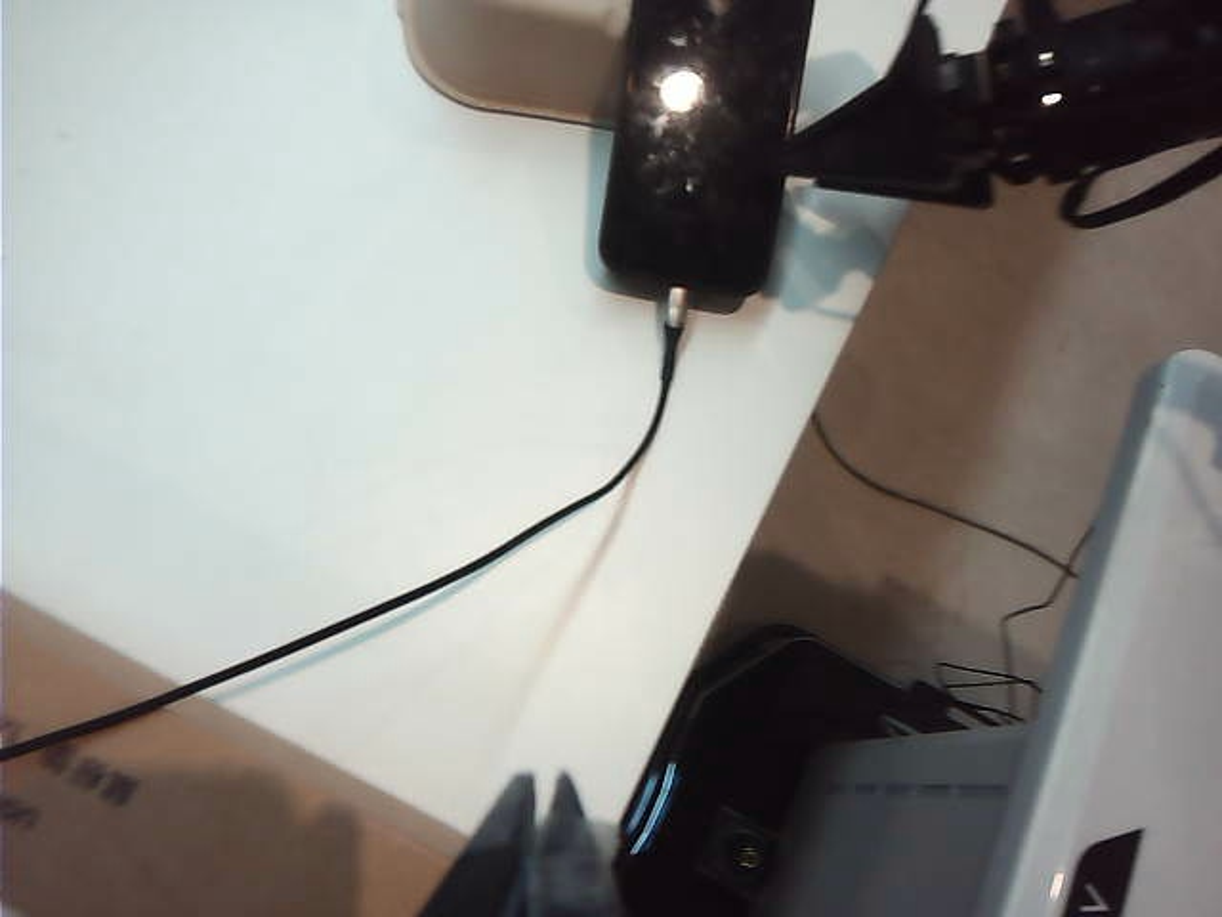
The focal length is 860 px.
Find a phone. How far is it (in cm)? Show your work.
Location: (715, 65)
Edges: (618, 128), (779, 150)
Apparent span = √((779 - 618)² + (150 - 128)²) = 162 px
True span ≈ 7.6 cm
Depth = focal length · true span / apparent span = 860 · 7.6 / 162 = 40.3 cm
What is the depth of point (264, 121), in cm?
39.9
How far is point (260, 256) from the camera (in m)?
0.382
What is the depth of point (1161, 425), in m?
0.465
